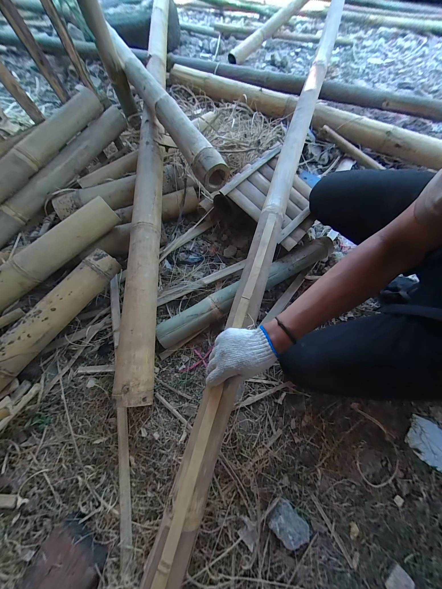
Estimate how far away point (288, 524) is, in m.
0.42
